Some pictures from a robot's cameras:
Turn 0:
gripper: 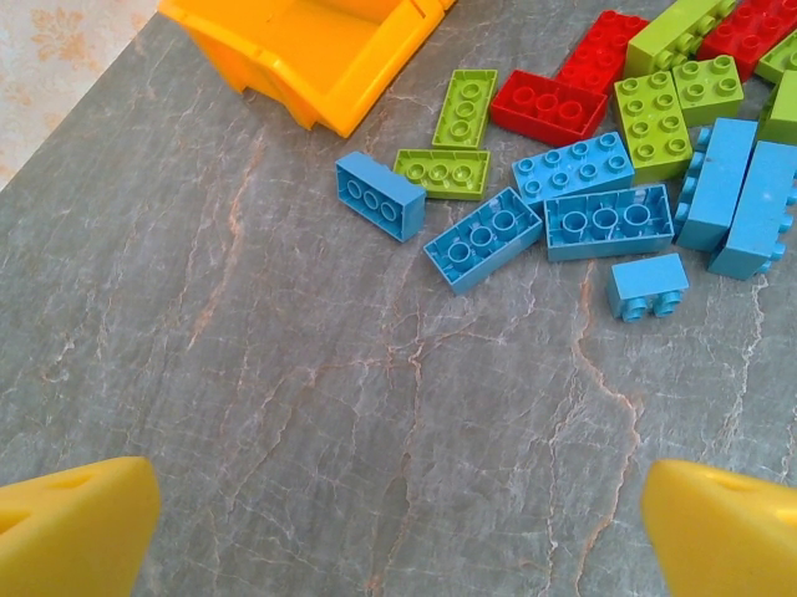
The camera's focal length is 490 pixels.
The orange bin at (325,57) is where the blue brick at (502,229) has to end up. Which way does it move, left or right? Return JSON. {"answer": "left"}
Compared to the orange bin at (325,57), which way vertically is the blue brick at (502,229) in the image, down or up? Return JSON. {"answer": "down"}
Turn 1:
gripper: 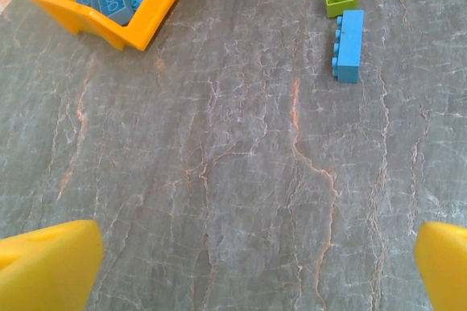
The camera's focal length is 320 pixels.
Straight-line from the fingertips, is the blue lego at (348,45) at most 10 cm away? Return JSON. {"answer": false}
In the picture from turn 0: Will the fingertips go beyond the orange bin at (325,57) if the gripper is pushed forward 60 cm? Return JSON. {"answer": true}
